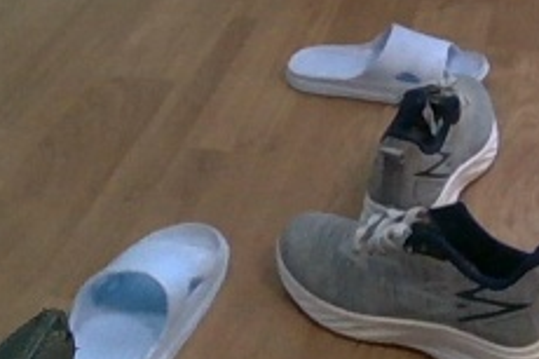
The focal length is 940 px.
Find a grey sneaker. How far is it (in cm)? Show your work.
Position in the image: (418, 278)
Opposite edges: (405, 347), (455, 205)
Span in pixels = sqrt((455 - 405)^2 + (347 - 205)^2) = 151 px
Physical span: about 12.0 cm
Depth = focal length * physical span / span in pixels = 940 * 12.0 / 151 = 74.7 cm
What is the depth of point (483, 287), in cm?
72.4
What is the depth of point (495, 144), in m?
0.97
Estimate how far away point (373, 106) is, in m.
1.11
